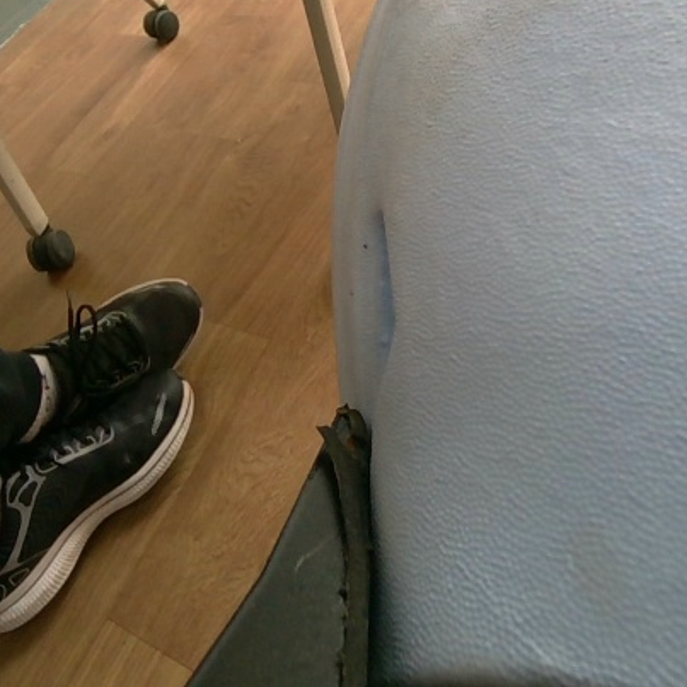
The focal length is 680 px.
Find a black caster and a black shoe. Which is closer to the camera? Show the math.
Black caster: pixel (50, 253), depth ≈ 81.9 cm
Black shoe: pixel (87, 469), depth ≈ 57.4 cm
Comparison: 57.4 < 81.9
Answer: black shoe
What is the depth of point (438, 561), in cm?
6.4
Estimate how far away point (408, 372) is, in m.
0.073
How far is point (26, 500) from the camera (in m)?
0.544
